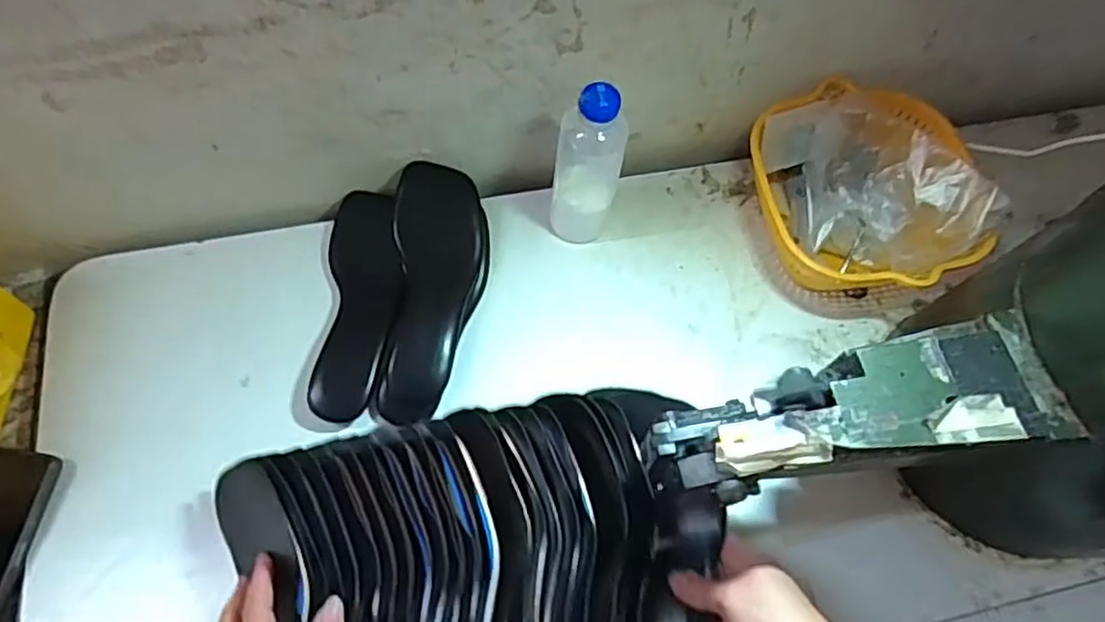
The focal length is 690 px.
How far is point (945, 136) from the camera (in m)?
0.598
